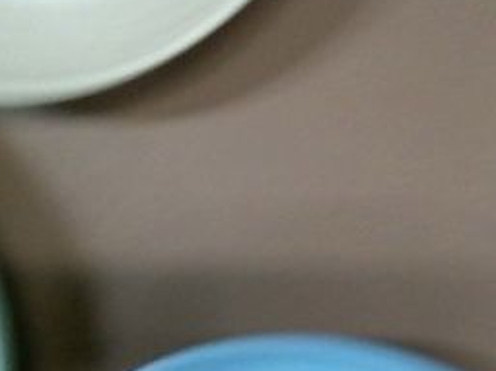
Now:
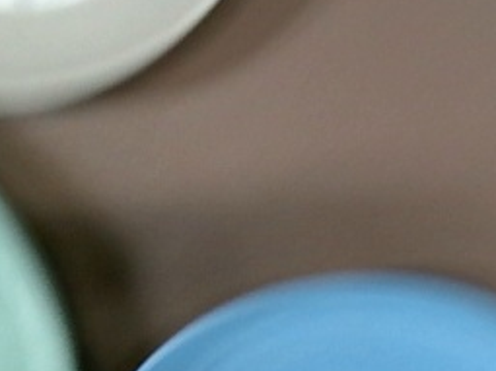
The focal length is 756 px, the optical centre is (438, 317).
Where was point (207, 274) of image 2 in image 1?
[173, 315]
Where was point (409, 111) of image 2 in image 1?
[418, 164]
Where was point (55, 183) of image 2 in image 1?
[26, 195]
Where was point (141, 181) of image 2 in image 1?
[117, 204]
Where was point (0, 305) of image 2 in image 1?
out of view
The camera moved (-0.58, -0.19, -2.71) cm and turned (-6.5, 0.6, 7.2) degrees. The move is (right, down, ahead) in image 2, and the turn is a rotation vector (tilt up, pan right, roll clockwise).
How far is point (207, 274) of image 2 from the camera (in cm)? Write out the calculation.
Same point in image 1: (173, 315)
Lens distortion: small
Without the rotation = (173, 315) rotated by (6.5, -0.6, -7.2) degrees = (159, 263)
Disparity in x = 159 − 207 = -48 px
Pixels from centre = 159 − 438 = -279 px
Depth = (focal length × move right − pixels from centre × move ahead) / disparity = (756 × (-0.58) − (-279) × (-2.71)) / (-48) = (-438.48 − 756.09) / (-48) = -1194.57 / (-48) = 24.9 cm
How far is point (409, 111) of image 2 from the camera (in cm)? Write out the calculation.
Same point in image 1: (418, 164)
Lens distortion: small
Without the rotation = (418, 164) rotated by (6.5, -0.6, -7.2) degrees = (384, 77)
Disparity in y = 77 − 111 = -34 px
Pixels from centre = 77 − 317 = -240 px
Depth = (focal length × move down − pixels from centre × move ahead) / disparity = (756 × (-0.19) − (-240) × (-2.71)) / (-34) = (-143.64 − 650.4) / (-34) = -794.04 / (-34) = 23.4 cm
